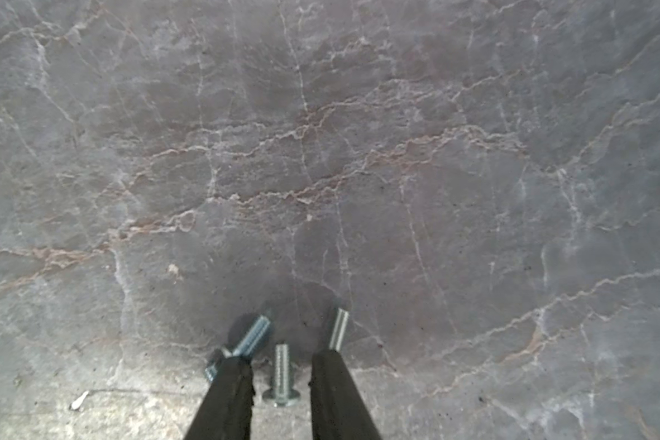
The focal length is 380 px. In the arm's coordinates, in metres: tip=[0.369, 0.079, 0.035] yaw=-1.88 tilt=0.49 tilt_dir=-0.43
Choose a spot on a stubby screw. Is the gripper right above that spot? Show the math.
Stubby screw: pixel (250, 343)
Where the gripper would land: (279, 343)
Offset right in the picture ~ -0.009 m
Offset up in the picture ~ 0.000 m
Picture right, in the arm's axes = (cos(yaw), sin(yaw)) = (cos(-1.88), sin(-1.88)) = (-0.304, -0.953)
Picture up, in the arm's axes = (-sin(yaw), cos(yaw)) = (0.953, -0.304)
Move = offset right * picture right + offset up * picture up = -0.009 * (-0.304, -0.953) + 0.000 * (0.953, -0.304) = (0.003, 0.009) m
New position = tip + move = (0.369, 0.079) + (0.003, 0.009) = (0.372, 0.088) m
Distance to move = sqrt(0.003**2 + 0.009**2) = 0.009 m
Lined up (within 0.02 m)? 0.009 < 0.02, so yes
